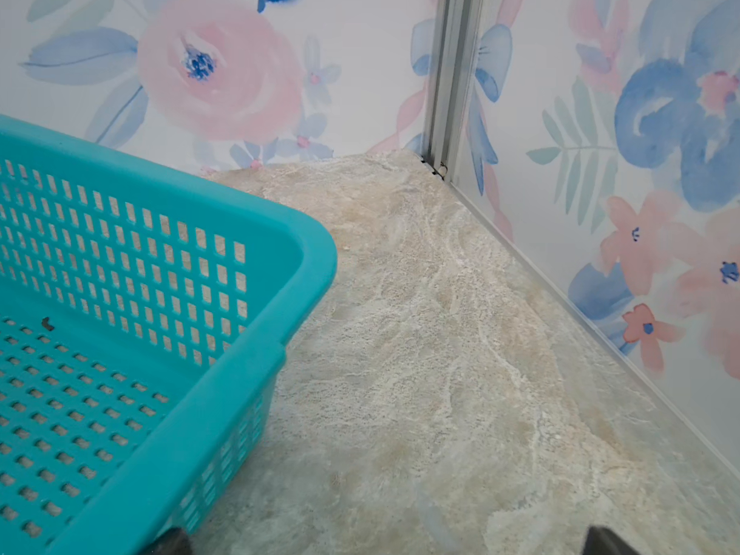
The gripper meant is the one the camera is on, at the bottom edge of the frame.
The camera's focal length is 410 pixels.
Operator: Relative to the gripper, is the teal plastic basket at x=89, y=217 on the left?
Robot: yes
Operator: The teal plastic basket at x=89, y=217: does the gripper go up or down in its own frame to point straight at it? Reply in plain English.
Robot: In the gripper's own frame, the vertical direction toward the teal plastic basket at x=89, y=217 is up.
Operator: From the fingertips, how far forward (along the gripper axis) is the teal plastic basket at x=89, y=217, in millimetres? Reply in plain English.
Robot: The axial distance from the jaws to the teal plastic basket at x=89, y=217 is 149 mm.
